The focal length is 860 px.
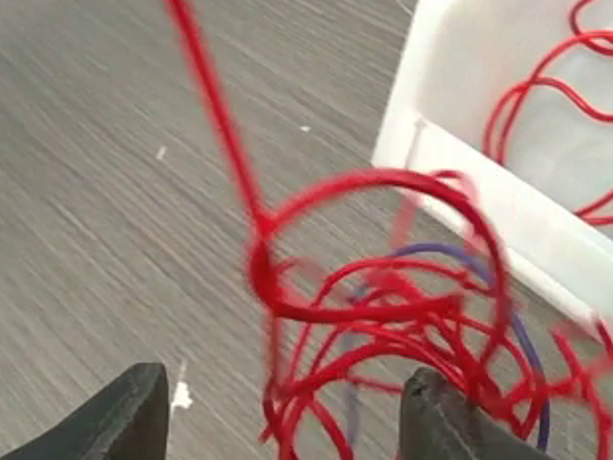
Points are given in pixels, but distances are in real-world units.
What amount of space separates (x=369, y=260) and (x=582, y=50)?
120mm

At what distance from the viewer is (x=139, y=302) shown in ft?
1.18

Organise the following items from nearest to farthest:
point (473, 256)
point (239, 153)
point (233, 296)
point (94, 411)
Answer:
1. point (94, 411)
2. point (473, 256)
3. point (233, 296)
4. point (239, 153)

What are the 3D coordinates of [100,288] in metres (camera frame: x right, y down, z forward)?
(-0.089, 0.026, 0.370)

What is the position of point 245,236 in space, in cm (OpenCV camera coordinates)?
(-2.6, 0.3, 35.8)

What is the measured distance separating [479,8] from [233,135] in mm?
130

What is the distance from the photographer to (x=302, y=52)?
402 millimetres

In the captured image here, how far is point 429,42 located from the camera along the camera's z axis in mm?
289

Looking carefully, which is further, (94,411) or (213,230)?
(213,230)

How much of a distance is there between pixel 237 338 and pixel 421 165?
99 mm

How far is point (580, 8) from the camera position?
13.15 inches

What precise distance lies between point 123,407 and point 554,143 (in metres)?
0.25

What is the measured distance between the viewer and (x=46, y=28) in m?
0.47

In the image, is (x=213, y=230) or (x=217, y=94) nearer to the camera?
(x=213, y=230)

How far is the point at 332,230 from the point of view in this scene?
34.5 centimetres

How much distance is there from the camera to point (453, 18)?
0.941 feet

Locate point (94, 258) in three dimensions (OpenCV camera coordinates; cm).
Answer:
(-9.4, 1.3, 37.9)

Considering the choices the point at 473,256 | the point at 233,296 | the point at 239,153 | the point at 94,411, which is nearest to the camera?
the point at 94,411

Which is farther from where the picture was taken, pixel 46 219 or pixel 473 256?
pixel 46 219

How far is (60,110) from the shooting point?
436mm

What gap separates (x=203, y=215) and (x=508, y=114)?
0.13m

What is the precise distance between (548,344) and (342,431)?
0.255 ft

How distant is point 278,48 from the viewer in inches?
16.06
